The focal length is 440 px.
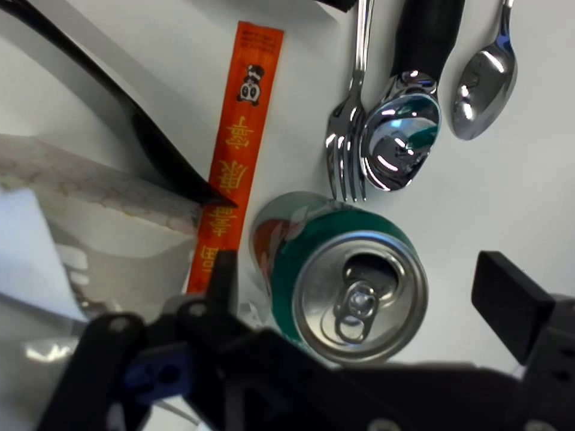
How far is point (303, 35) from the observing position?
0.910 feet

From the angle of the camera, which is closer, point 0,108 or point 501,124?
point 0,108

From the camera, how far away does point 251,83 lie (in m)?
0.28

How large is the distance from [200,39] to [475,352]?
29.5 centimetres

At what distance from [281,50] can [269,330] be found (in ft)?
0.72

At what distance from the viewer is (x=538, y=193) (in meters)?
0.32

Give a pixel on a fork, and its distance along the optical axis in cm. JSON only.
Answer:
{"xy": [346, 129], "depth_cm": 28.1}

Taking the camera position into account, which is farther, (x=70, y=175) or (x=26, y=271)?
(x=70, y=175)

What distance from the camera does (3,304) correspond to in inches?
5.53

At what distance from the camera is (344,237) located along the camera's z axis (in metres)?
0.17

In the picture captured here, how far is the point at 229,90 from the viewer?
0.897 ft

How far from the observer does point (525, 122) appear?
0.31m

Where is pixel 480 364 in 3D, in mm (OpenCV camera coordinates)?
(146, 113, 338)

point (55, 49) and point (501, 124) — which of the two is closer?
point (55, 49)

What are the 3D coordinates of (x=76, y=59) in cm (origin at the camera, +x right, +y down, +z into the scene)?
(-11.9, -8.8, 24.4)

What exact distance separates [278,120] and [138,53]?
94 millimetres

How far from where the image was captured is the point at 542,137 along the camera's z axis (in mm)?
316

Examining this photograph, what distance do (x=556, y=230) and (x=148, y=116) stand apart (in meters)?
0.30
